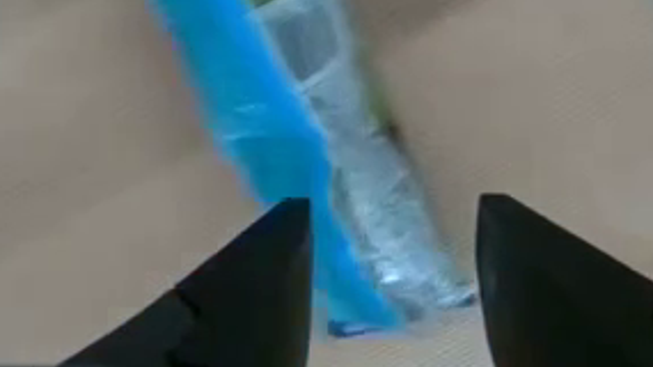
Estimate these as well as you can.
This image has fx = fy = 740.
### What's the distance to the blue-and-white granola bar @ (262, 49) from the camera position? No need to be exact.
~0.15 meters.

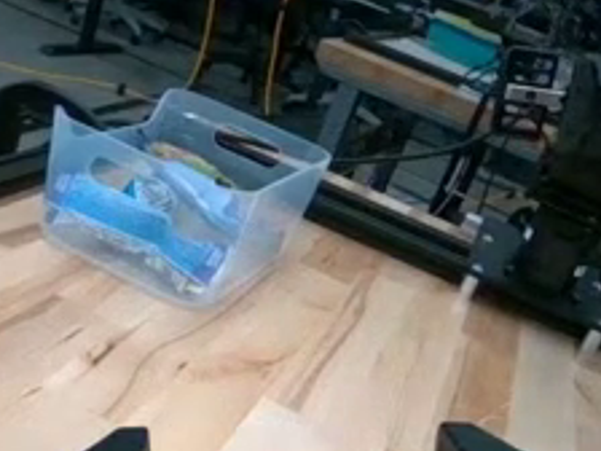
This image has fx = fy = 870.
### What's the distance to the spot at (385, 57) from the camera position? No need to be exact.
~2.27 meters.

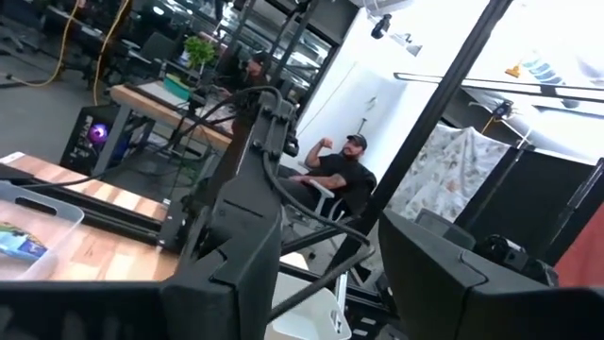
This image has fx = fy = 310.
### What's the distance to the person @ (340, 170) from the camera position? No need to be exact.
~2.91 meters.

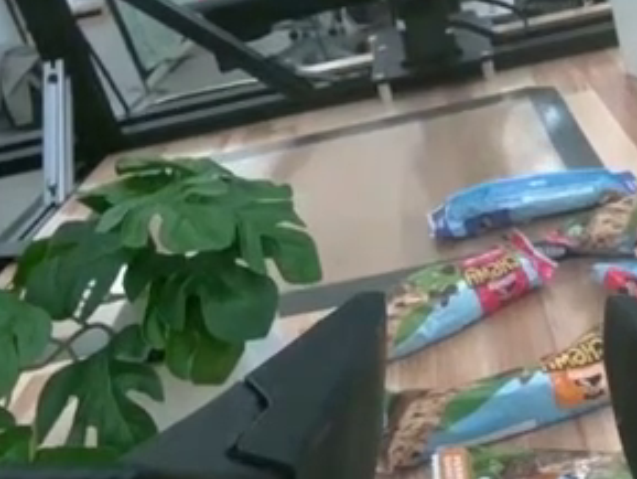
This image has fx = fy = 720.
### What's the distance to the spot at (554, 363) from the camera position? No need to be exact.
~0.30 meters.

